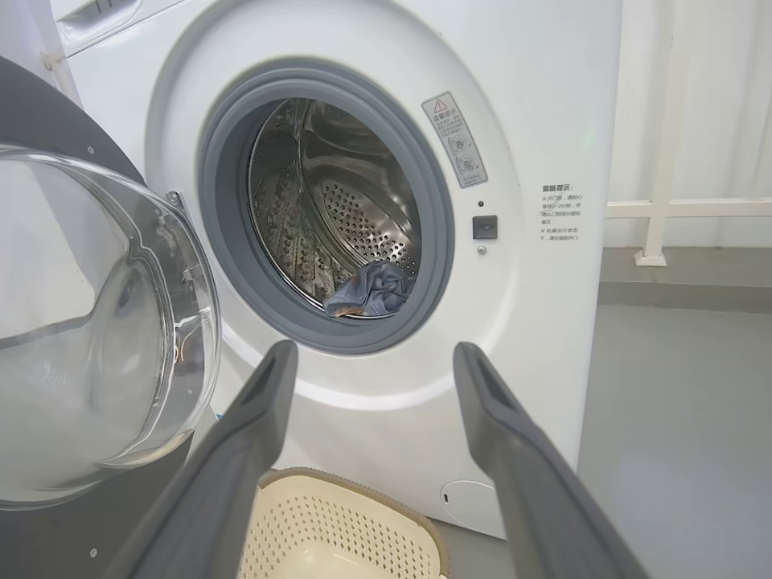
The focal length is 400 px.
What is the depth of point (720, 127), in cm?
87.3
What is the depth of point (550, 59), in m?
0.27
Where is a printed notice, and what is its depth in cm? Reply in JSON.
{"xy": [441, 107], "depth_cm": 32.3}
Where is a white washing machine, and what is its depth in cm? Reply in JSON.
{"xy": [362, 171], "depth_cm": 70.7}
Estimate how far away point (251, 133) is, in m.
0.46
